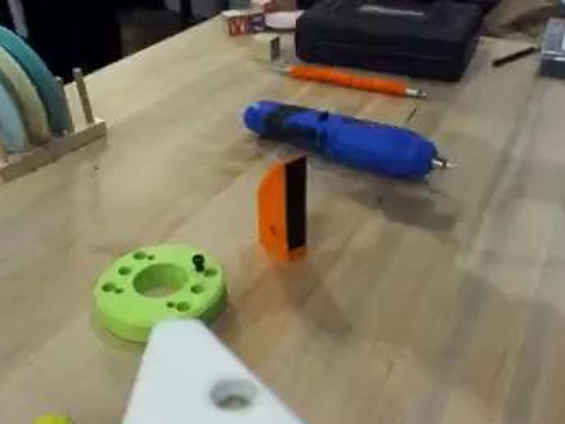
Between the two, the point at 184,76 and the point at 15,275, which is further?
the point at 184,76

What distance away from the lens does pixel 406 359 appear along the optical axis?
378 millimetres

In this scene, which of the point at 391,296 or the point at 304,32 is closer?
the point at 391,296

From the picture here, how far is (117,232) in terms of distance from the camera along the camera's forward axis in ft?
1.658

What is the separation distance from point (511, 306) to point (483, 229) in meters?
0.096

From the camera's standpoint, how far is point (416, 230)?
0.497m

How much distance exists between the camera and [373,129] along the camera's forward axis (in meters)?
0.562

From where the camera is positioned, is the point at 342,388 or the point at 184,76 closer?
the point at 342,388

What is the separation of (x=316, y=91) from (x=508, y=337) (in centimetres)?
44.8

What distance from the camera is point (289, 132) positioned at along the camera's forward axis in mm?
607

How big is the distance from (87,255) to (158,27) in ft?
6.913

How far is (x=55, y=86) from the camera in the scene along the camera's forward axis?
1.926 ft

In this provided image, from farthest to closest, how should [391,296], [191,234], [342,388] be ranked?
[191,234] > [391,296] > [342,388]

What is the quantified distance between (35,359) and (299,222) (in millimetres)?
205

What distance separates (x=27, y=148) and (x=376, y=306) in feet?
1.242

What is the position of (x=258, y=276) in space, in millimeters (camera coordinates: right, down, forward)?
(-18, 49, 451)

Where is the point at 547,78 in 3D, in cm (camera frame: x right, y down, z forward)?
(35.2, -17.7, 78.8)

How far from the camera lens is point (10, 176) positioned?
0.580 m

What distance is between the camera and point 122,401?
35.6 centimetres

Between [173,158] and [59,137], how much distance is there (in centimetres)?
11.5

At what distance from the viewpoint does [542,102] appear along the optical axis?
28.35 inches

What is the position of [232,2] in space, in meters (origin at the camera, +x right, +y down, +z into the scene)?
(-0.081, -0.345, 1.015)

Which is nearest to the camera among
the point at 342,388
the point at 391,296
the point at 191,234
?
the point at 342,388
